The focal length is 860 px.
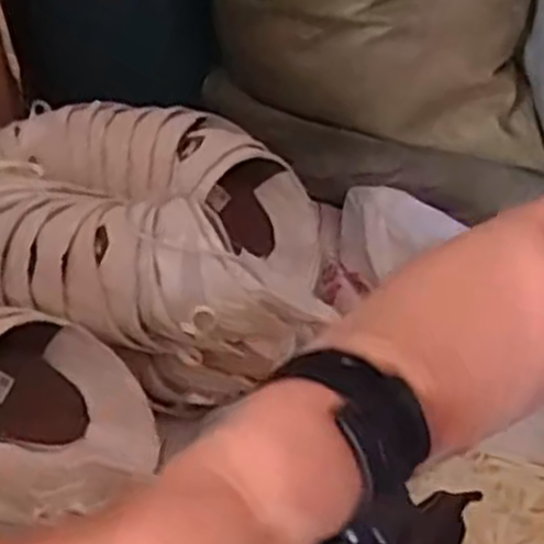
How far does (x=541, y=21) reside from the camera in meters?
1.303

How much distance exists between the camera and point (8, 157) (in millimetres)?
954

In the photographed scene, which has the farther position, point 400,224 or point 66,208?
point 400,224

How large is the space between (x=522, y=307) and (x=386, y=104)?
896 millimetres

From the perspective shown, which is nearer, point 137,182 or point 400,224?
point 137,182

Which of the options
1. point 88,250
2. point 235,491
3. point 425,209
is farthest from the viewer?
point 425,209

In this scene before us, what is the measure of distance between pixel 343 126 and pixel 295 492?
1044 mm

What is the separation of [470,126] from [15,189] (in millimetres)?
667

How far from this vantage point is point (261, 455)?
0.856 feet

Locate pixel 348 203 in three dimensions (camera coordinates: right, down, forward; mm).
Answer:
(113, -100, 1245)

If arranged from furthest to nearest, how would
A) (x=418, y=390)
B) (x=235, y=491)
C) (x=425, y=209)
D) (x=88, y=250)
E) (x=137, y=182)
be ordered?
1. (x=425, y=209)
2. (x=137, y=182)
3. (x=88, y=250)
4. (x=418, y=390)
5. (x=235, y=491)

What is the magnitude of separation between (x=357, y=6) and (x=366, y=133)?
0.719 ft

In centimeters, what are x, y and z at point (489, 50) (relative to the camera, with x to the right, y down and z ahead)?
(33.2, -33.8, 127.8)

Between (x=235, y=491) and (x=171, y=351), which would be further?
(x=171, y=351)

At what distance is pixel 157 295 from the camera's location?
844mm

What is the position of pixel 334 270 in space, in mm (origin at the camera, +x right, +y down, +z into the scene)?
(89, -2, 1217)

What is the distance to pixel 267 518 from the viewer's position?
9.79 inches

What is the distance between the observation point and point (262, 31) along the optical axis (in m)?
1.147

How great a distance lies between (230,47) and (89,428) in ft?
2.077

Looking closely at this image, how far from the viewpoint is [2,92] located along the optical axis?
114.0cm

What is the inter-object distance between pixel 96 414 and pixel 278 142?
59.6 cm

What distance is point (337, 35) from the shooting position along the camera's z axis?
43.60 inches

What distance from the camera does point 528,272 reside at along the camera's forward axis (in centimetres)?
34.4
